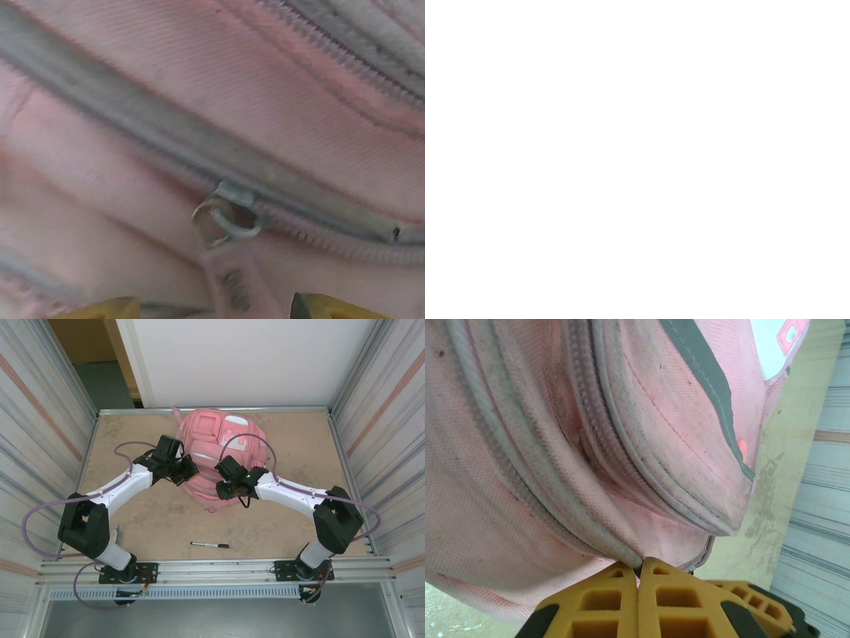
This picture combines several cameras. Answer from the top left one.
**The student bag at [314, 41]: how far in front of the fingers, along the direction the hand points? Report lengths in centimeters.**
About 2.4 cm along the axis.

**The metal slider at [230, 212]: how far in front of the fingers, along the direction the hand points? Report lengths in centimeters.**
About 1.1 cm along the axis.

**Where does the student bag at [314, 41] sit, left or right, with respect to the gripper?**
I'd say right.

